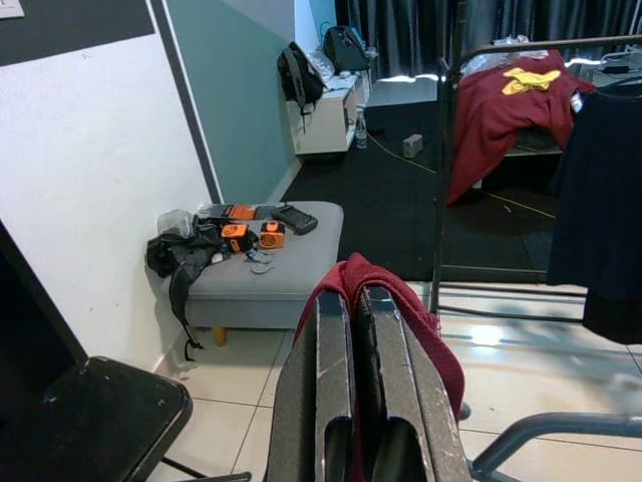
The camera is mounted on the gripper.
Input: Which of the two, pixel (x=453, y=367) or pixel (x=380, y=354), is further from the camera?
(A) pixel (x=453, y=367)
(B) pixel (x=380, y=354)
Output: A
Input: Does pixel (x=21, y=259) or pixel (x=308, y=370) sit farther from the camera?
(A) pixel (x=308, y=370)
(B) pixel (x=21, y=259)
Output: B
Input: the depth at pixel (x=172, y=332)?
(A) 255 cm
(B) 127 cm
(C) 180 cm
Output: B
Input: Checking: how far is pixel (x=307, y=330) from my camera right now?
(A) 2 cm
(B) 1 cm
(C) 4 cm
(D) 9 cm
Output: D
